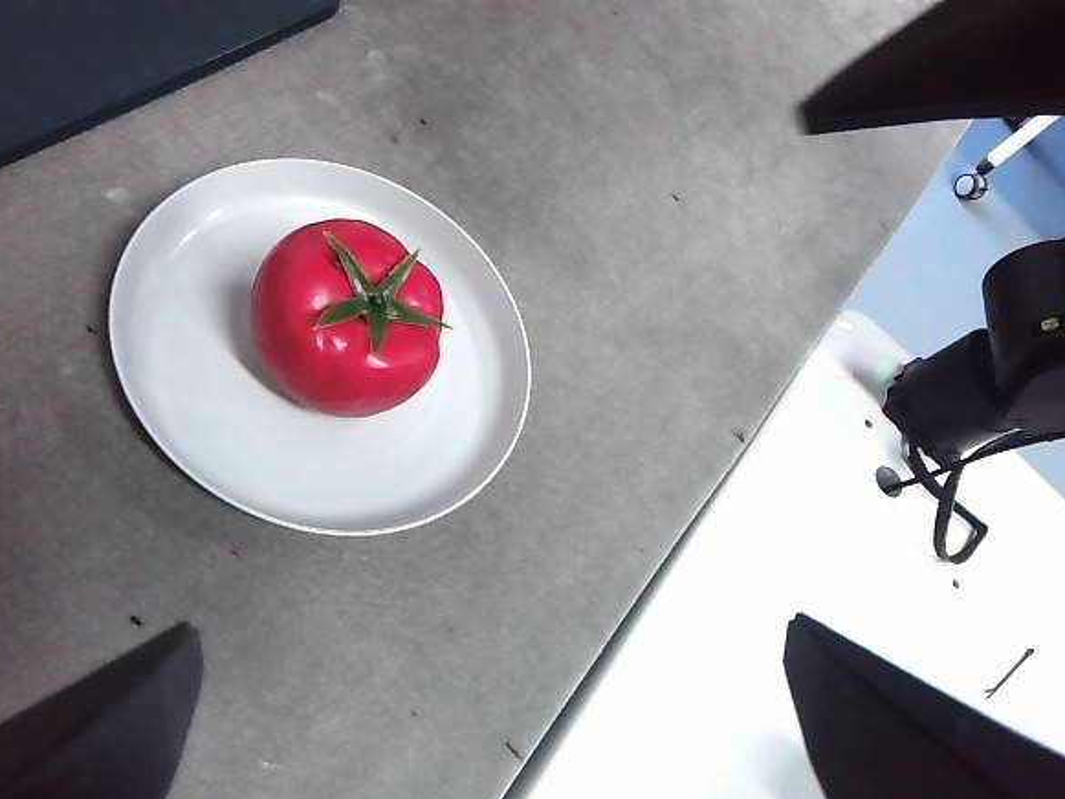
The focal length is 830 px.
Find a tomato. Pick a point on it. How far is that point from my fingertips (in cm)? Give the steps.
Where the fingertips would meet: pixel (502, 640), depth ≈ 12.3 cm
Tomato: pixel (345, 310), depth ≈ 33.4 cm
Ahead = object depth - fingertip depth = 33.4 - 12.3 = 21.1 cm
Right of the fingertips ≈ -6.1 cm
Down from the fingertips ≈ -8.2 cm
Distance = sqrt(ahead^2 + right^2 + down^2) = sqrt(21.1^2 + (-6.1)^2 + (-8.2)^2) = 23.4 cm
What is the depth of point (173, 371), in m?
0.35
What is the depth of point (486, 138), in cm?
48.0
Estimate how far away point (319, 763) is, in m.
0.32
